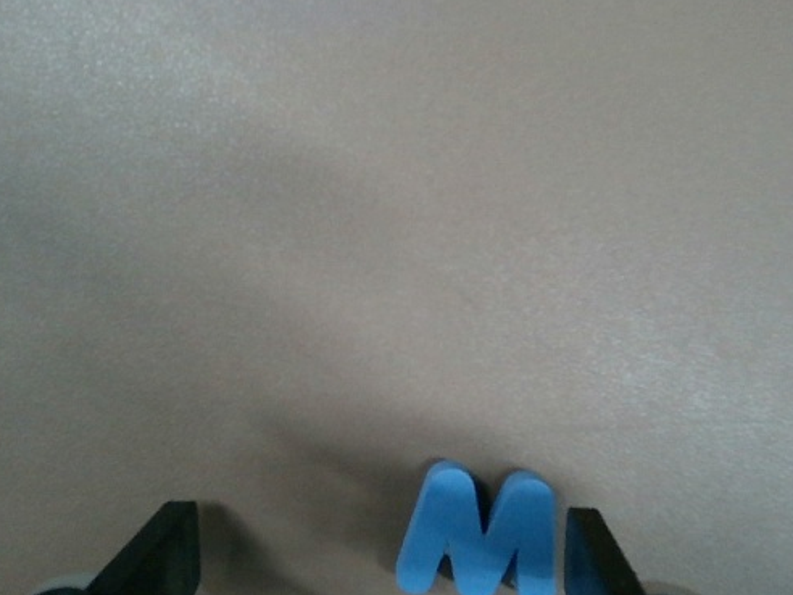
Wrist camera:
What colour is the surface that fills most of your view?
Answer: Greyish beige
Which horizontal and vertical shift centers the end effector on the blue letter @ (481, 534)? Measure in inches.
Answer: right: 1.0 in and up: 0.3 in
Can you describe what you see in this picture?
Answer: A blue letter M sits near two dark gripper fingers, over a plain greyish-beige surface.
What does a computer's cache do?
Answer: It keeps frequently used data close at hand so it can be fetched more quickly.
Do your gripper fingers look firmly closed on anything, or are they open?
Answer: They are open
